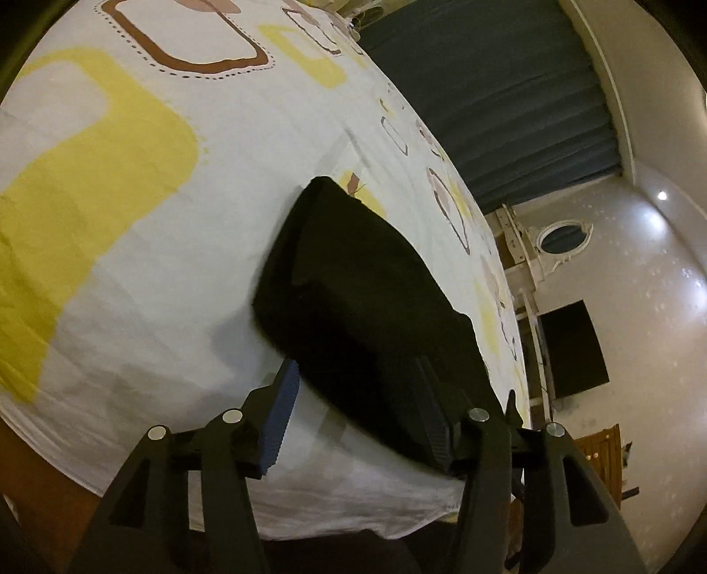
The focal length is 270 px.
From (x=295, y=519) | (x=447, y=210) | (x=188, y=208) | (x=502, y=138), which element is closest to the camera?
(x=188, y=208)

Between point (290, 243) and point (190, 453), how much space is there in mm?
134

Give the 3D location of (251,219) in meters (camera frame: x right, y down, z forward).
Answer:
(-0.069, -0.050, 0.164)

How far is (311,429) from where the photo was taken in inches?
5.84

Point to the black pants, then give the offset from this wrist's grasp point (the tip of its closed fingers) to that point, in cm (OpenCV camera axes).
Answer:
(353,283), offset (-0.1, -4.3, 5.2)

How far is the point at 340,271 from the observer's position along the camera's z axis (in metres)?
0.178

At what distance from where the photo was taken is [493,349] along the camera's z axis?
61.8cm

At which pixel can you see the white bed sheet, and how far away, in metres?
[155,228], 0.106 metres

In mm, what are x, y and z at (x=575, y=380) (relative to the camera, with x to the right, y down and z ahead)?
(1664, 641, 1472)

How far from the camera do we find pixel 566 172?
7.877 ft

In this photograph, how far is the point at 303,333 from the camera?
0.153 metres

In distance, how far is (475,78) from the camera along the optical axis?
1870 millimetres

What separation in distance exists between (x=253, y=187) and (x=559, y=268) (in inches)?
123.42

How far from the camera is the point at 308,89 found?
304 mm

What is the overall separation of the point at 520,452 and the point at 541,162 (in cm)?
362.6

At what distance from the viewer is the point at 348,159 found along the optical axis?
31.7 cm

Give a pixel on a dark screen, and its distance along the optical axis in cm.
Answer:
[575,349], 162.2 cm

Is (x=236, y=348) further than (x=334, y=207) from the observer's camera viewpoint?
No

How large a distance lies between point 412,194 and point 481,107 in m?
2.696

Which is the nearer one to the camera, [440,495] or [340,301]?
[340,301]
